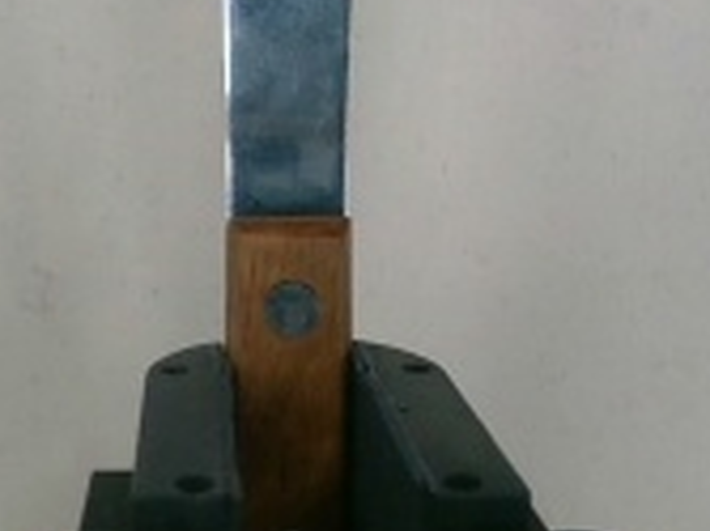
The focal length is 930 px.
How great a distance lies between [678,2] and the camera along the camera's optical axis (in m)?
0.177

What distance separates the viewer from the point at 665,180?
0.565 ft

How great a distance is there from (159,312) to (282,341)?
0.052 m

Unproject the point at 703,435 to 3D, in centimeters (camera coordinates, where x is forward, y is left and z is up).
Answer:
(17.0, -6.0, -3.0)

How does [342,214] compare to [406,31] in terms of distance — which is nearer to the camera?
[342,214]

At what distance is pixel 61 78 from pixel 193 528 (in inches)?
3.62

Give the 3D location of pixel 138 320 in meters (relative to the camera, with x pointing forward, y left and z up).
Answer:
(0.138, 0.033, -0.008)

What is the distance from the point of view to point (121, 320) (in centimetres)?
13.7

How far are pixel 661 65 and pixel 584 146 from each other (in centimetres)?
2.1

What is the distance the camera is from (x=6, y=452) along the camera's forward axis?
0.129 m

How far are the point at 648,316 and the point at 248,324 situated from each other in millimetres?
98

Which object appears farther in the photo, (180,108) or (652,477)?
(652,477)

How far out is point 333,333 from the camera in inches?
3.64

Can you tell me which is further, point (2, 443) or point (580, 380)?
point (580, 380)

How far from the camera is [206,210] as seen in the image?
0.143 metres

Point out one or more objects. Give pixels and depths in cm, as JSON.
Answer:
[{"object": "blade", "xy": [291, 40], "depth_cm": 9.2}]

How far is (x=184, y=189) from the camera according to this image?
142 mm

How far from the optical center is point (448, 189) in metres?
0.158
